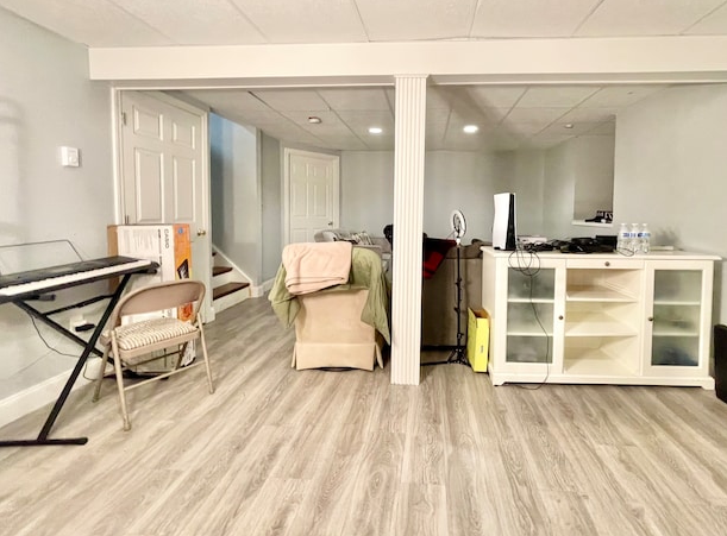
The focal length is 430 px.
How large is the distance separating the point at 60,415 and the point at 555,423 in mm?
2709

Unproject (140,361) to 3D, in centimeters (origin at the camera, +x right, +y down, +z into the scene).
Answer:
(-145, 61, 281)

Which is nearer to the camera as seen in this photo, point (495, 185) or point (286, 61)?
point (286, 61)

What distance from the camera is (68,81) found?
2.66 meters

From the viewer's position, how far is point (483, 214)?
7.10 meters

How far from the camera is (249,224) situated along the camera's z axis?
5445mm

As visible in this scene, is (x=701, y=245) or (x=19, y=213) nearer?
(x=19, y=213)

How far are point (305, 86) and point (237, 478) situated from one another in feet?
8.03

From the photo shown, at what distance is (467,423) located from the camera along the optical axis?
2326 millimetres

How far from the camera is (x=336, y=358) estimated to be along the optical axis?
3074mm

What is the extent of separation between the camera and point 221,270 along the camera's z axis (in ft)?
17.5

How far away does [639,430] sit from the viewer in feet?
7.39

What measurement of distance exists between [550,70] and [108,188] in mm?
3036

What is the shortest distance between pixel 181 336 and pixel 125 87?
1.86m

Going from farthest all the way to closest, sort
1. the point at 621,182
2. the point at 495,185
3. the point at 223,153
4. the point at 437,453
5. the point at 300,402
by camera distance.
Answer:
1. the point at 495,185
2. the point at 223,153
3. the point at 621,182
4. the point at 300,402
5. the point at 437,453

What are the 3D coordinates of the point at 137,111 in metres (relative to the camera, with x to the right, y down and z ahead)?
(-1.71, -1.19, 3.25)

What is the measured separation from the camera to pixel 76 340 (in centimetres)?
245

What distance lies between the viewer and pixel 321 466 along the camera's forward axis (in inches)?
75.6

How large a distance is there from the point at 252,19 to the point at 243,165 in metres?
3.05

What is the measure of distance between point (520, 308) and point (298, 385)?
1559 millimetres

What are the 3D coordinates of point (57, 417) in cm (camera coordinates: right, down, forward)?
(-168, 82, 236)

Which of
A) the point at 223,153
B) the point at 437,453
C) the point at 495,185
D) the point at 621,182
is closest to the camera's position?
the point at 437,453
